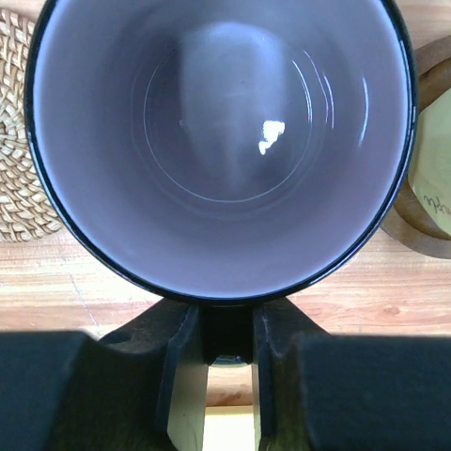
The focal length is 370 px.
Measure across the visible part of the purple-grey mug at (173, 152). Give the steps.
Actual size ≈ 9.0 cm
Endpoints: (32, 152), (411, 152)
Apparent size = 411 − 32 = 379 px
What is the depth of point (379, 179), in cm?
9.2
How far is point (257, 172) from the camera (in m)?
0.14
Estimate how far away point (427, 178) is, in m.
0.15
